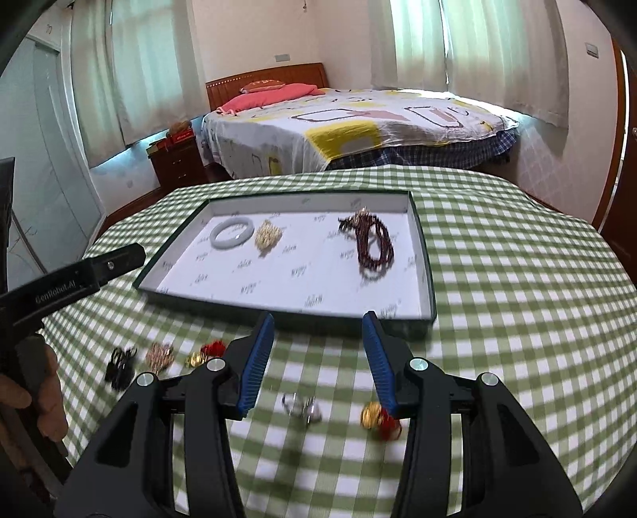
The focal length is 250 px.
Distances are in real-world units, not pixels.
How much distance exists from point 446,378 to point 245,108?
2.167 m

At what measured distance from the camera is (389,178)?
1.553 feet

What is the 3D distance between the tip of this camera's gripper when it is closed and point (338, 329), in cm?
7.3

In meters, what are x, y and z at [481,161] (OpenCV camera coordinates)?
(0.834, -0.489, 0.986)

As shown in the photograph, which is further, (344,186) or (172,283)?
(344,186)

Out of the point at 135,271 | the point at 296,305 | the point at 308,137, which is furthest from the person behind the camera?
the point at 308,137

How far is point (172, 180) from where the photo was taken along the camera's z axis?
1.849 m

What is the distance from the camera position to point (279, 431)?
14.7 centimetres

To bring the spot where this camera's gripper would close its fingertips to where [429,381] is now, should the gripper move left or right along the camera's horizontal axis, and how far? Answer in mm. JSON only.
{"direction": "right", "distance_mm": 33}

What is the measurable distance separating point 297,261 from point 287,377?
14.0 cm

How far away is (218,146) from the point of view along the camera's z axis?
59.35 inches

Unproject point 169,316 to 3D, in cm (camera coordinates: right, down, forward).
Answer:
(-17.4, 6.9, 24.3)

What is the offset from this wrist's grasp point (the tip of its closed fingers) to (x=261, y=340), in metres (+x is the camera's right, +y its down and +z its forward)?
(-0.024, -0.004, -0.038)

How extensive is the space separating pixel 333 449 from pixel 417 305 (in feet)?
0.487

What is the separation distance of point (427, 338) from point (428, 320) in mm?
36

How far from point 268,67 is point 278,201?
2624 millimetres

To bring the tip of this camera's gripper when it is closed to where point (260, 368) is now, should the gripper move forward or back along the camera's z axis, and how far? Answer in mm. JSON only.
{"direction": "back", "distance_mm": 47}

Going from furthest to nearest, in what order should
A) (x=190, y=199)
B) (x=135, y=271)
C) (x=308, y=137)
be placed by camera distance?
1. (x=308, y=137)
2. (x=190, y=199)
3. (x=135, y=271)

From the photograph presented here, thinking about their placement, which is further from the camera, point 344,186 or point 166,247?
point 344,186

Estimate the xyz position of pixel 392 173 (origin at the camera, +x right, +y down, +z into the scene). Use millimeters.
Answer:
(156, -175, 481)

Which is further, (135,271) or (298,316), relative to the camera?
(135,271)

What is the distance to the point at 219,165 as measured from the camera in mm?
2222

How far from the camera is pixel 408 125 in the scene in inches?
25.94

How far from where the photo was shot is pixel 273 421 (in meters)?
0.153

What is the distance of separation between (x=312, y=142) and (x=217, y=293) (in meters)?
0.432

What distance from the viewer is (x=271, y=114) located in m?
1.035

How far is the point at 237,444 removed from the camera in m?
0.139
